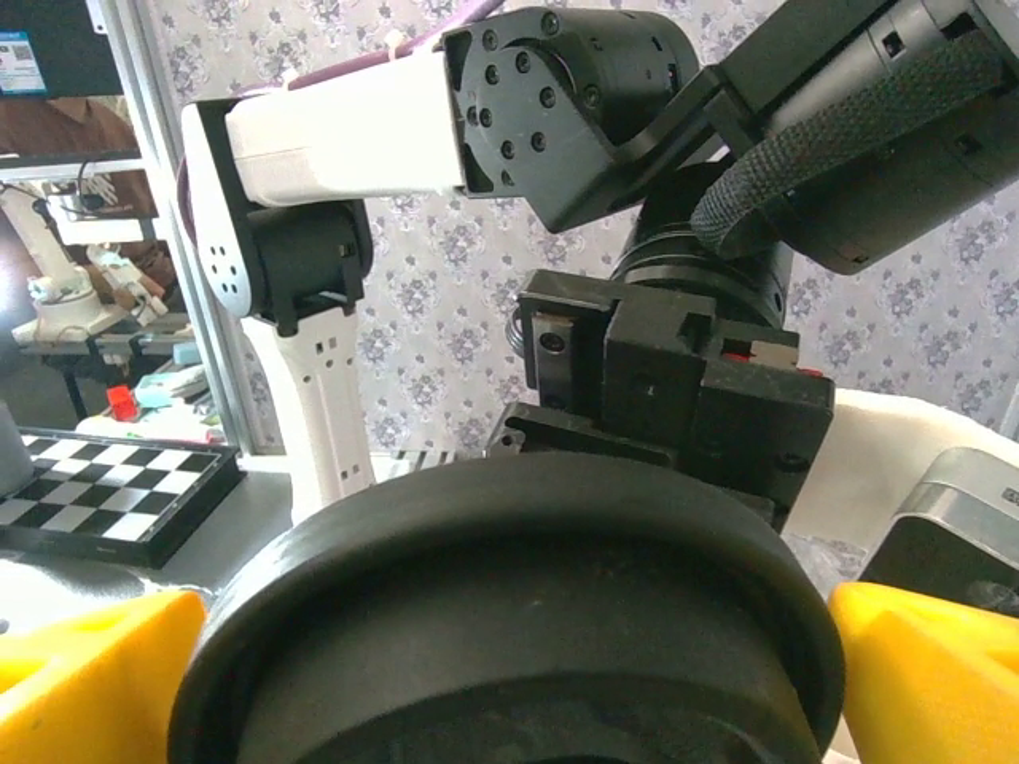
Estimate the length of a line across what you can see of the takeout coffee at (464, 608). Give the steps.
Physical span ≈ 7.7 cm
Edge pixels: (215, 608), (827, 608)
Span in pixels = 827 - 215 = 612 px
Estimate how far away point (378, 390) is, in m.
0.83
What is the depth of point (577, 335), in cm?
13.4
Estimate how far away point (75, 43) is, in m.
0.74
